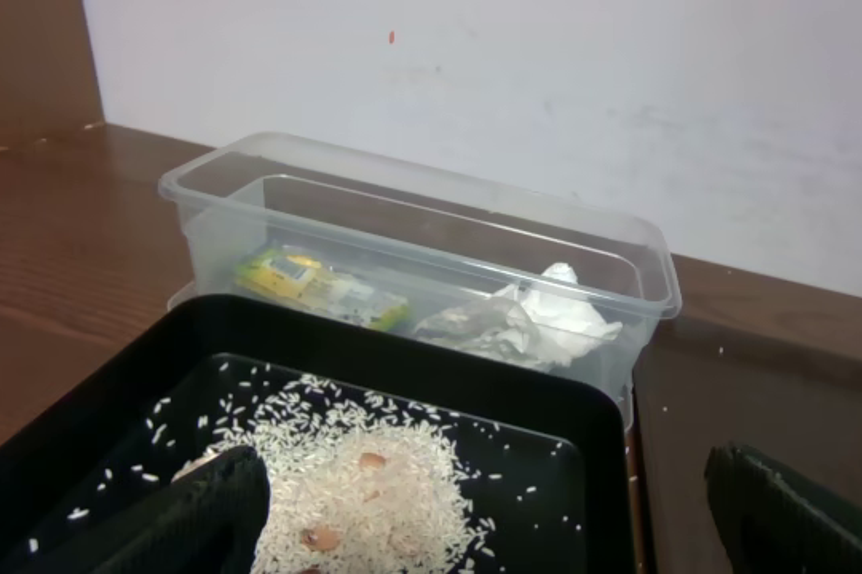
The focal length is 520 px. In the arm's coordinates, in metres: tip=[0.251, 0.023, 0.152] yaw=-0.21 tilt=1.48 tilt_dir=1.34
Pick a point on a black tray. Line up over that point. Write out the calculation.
Black tray: pixel (35, 479)
Going straight down, the gripper lands: below the picture
Gap right in the picture ≈ -0.168 m
Gap up in the picture ≈ 0.084 m
Picture right, in the arm's axes = (cos(yaw), sin(yaw)) = (cos(-0.21), sin(-0.21)) = (0.978, -0.208)
Picture up, in the arm's axes = (-sin(yaw), cos(yaw)) = (0.208, 0.978)
Move = gap right × picture right + gap up × picture up = -0.168 × (0.978, -0.208) + 0.084 × (0.208, 0.978) = (-0.147, 0.117) m
Goal = tip + move = (0.251, 0.023) + (-0.147, 0.117) = (0.104, 0.140) m
Distance to move = √((-0.147)² + 0.117²) = 0.188 m
Lined up already (within 0.02 m)? 0.188 ≥ 0.02, so no
